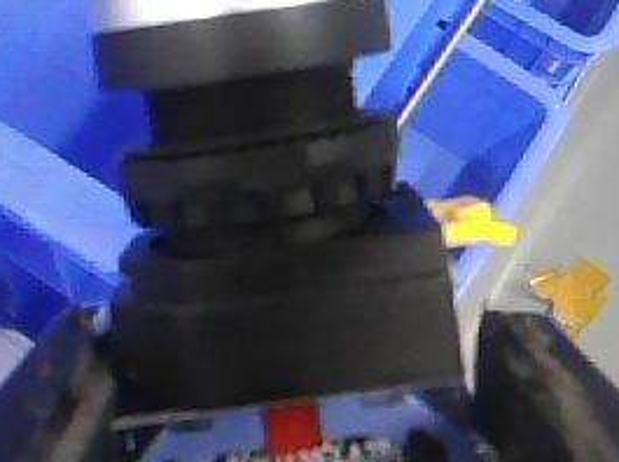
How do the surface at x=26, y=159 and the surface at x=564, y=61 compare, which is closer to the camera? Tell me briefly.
The surface at x=26, y=159, I think.
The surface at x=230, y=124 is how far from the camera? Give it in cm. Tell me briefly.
I'd estimate 11.0 centimetres.
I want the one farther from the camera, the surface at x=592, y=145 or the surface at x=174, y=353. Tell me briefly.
The surface at x=592, y=145 is deeper.
